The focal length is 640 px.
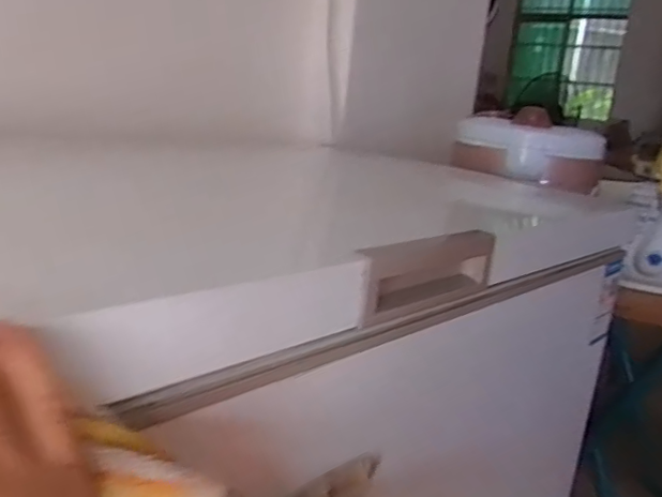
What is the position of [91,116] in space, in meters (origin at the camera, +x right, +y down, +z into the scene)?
(-0.399, -0.221, 1.071)

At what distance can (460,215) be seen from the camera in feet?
3.529

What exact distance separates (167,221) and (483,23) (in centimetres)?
93.9

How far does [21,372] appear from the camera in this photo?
23.4cm

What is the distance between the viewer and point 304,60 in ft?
3.895

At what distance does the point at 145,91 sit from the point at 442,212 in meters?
0.552

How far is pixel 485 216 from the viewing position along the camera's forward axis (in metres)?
1.026

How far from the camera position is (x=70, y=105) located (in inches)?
41.63

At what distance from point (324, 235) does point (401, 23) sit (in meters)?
0.806

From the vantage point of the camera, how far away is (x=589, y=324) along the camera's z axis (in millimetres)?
820

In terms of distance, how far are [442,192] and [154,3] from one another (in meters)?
0.593

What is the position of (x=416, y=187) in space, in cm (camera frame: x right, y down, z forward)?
(14.7, -10.5, 111.2)

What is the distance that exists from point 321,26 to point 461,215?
16.87 inches

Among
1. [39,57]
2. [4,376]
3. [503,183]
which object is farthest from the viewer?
[39,57]

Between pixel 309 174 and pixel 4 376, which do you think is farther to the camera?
pixel 309 174

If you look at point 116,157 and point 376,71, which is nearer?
point 116,157

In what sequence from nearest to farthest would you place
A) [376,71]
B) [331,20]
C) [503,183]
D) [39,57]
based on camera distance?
[503,183]
[39,57]
[331,20]
[376,71]

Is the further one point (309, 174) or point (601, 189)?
point (309, 174)

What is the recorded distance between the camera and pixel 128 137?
1089 mm

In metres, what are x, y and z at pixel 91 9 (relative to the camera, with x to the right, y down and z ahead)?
(-0.403, -0.403, 1.082)

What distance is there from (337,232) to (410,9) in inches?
31.11

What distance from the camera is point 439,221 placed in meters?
1.118

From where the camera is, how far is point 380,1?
5.735 feet
